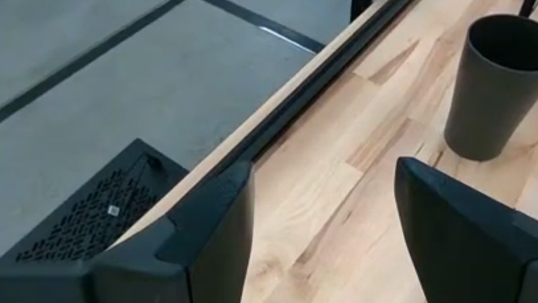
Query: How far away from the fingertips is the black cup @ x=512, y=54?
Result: About 363 mm.
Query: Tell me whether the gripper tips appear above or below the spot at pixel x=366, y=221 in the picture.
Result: Above.
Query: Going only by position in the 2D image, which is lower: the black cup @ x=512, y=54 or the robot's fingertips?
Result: The robot's fingertips.
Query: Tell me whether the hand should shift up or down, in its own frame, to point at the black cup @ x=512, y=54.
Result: Down.
